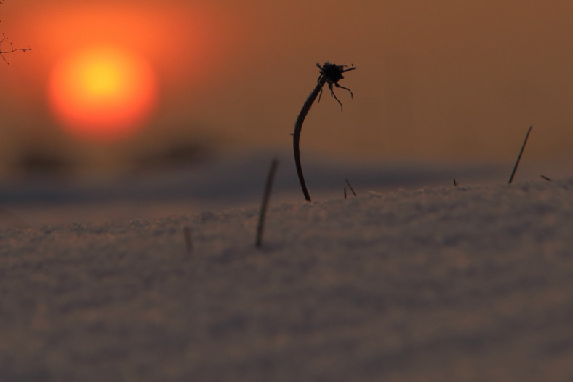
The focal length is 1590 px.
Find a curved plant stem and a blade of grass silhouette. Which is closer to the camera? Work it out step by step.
Curved plant stem: at (298, 132), depth ≈ 98.8 cm
Blade of grass silhouette: at (265, 201), depth ≈ 78.8 cm
Depths: 78.8 < 98.8
Closer to the camera: blade of grass silhouette
